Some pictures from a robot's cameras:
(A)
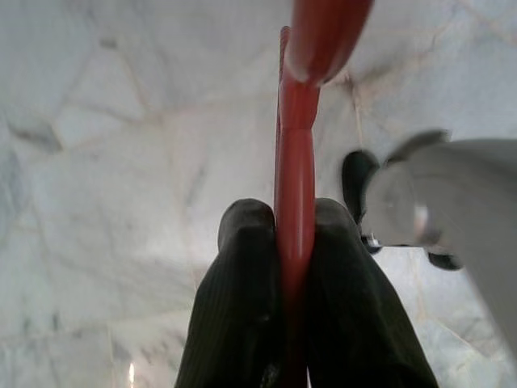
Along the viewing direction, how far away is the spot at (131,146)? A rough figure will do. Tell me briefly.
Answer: 64 cm from the camera.
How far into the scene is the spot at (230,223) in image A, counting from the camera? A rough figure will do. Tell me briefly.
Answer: Around 8 cm.
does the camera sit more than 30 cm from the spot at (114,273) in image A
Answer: yes
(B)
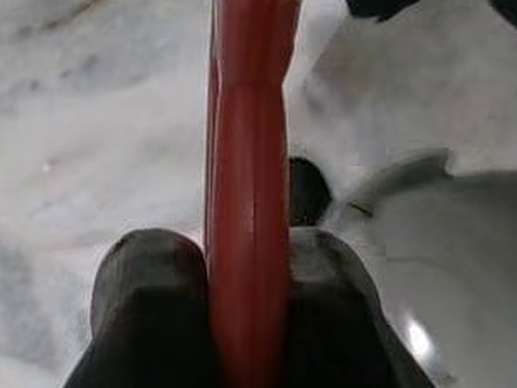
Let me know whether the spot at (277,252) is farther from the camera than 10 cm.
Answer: no
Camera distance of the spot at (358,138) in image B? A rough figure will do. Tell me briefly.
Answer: Looks like 63 cm.
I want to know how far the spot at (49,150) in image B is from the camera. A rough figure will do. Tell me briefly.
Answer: 62 cm.
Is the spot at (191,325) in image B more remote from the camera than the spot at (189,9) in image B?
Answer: no
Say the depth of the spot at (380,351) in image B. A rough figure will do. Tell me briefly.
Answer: Roughly 7 cm.
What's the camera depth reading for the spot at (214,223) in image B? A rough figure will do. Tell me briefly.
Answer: Around 7 cm.
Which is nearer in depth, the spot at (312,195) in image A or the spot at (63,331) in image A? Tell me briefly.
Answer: The closer one is the spot at (312,195) in image A.
